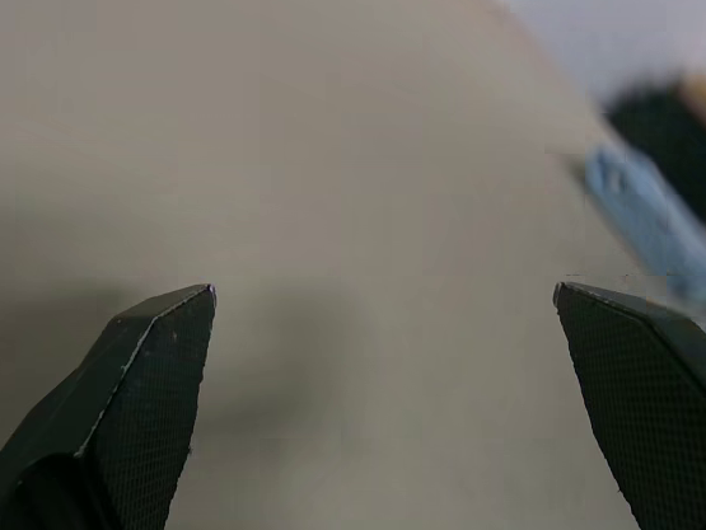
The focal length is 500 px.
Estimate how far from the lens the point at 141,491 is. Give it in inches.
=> Roughly 2.6 in from the viewpoint.
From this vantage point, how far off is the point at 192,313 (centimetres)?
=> 8.9 cm, roughly.
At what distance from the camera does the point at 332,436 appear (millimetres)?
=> It's about 127 mm away.
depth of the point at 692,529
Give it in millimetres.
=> 64 mm from the camera.
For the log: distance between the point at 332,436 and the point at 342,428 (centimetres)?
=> I'd say 0.5 cm.
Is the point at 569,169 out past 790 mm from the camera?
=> no
